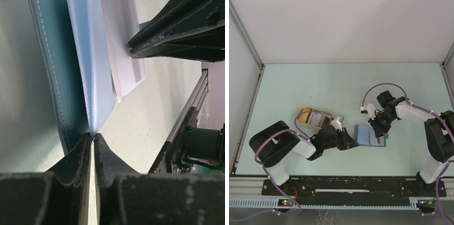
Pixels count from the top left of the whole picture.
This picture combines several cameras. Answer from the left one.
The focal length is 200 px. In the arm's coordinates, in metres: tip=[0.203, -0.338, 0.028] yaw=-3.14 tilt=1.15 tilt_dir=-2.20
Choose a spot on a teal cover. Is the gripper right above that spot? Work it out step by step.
Teal cover: pixel (52, 70)
Going straight down, the gripper lands at: (70, 134)
Error right in the picture ~ -0.039 m
Error up in the picture ~ 0.044 m
Picture right, in the arm's axes = (cos(yaw), sin(yaw)) = (cos(-3.14), sin(-3.14)) = (-1.000, -0.002)
Picture up, in the arm's axes = (-sin(yaw), cos(yaw)) = (0.002, -1.000)
Move = error right * picture right + error up * picture up = -0.039 * (-1.000, -0.002) + 0.044 * (0.002, -1.000) = (0.039, -0.044) m
Target = tip + move = (0.203, -0.338) + (0.039, -0.044) = (0.242, -0.382) m
Length of the move = sqrt(0.039**2 + (-0.044)**2) = 0.059 m
Lined up (within 0.02 m)? 0.059 >= 0.02, so no
